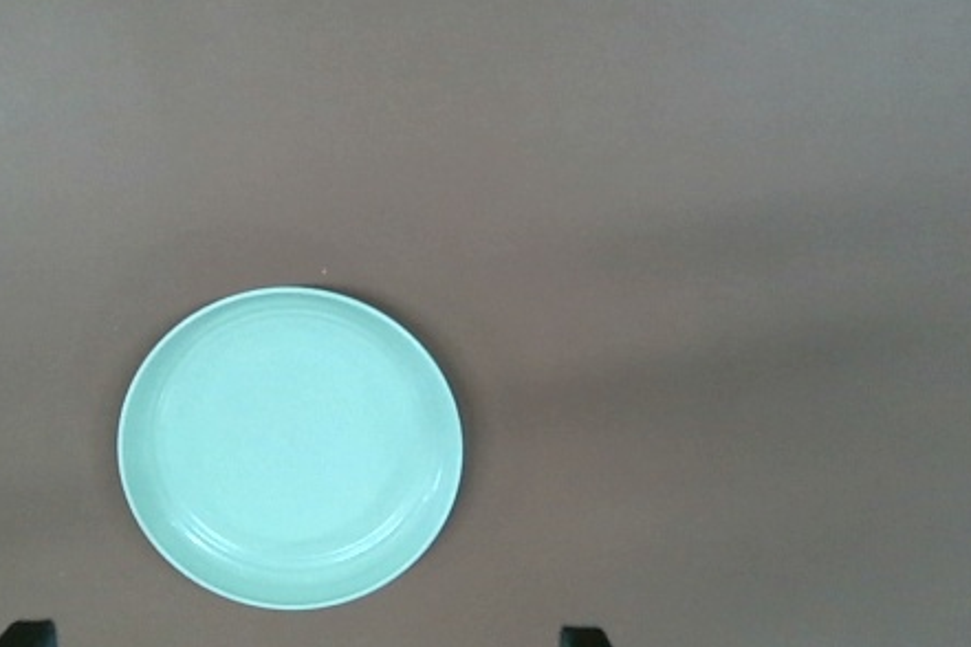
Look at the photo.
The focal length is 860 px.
Width of the blue plate at pixel (291, 452) greater than 3.9 inches?
Yes
